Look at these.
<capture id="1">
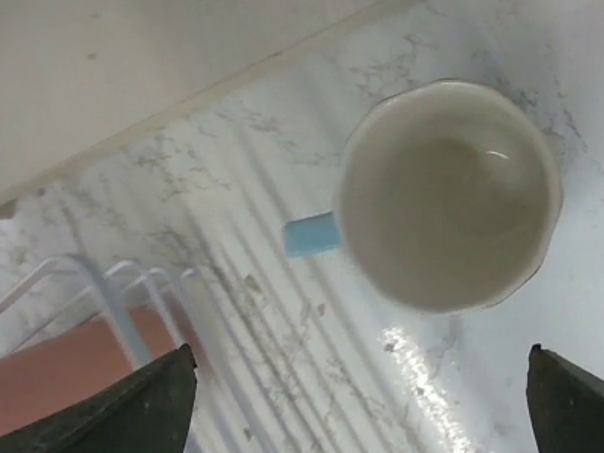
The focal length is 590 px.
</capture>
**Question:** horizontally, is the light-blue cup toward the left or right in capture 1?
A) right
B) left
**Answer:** A) right

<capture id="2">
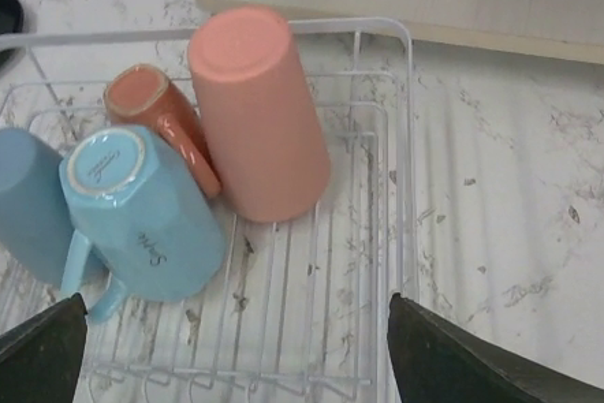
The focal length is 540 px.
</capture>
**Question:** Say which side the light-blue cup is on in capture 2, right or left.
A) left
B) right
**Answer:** A) left

